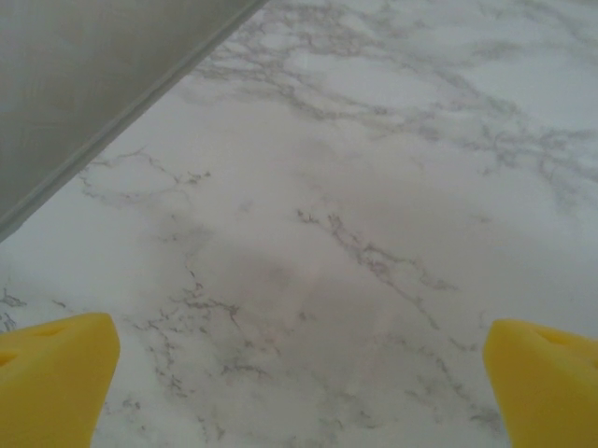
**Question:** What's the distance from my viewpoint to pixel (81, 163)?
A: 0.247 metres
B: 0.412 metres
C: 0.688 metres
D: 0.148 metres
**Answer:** A

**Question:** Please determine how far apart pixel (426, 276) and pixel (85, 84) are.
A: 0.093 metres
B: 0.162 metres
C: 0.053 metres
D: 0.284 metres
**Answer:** D

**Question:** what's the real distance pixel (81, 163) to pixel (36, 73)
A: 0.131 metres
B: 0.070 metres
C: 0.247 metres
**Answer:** B

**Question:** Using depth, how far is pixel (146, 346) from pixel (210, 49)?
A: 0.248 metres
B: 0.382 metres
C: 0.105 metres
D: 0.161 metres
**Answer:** A

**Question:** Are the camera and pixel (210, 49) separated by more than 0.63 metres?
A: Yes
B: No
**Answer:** B

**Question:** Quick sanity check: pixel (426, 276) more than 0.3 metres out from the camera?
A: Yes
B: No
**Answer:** B

